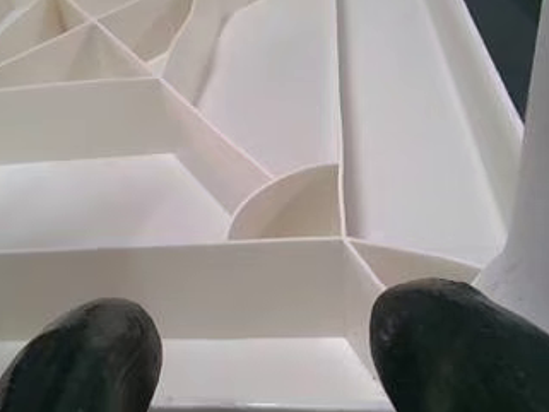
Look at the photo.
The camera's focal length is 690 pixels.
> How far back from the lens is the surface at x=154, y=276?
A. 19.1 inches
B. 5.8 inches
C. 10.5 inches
B
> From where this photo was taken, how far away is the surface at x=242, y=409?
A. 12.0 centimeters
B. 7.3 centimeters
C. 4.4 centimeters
A
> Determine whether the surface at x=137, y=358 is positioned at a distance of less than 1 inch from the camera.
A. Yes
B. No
B
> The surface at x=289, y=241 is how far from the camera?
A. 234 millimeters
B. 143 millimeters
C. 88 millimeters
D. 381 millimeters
B
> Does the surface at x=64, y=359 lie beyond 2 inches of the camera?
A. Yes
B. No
A
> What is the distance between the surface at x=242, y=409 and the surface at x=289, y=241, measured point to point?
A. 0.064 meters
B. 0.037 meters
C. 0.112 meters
B
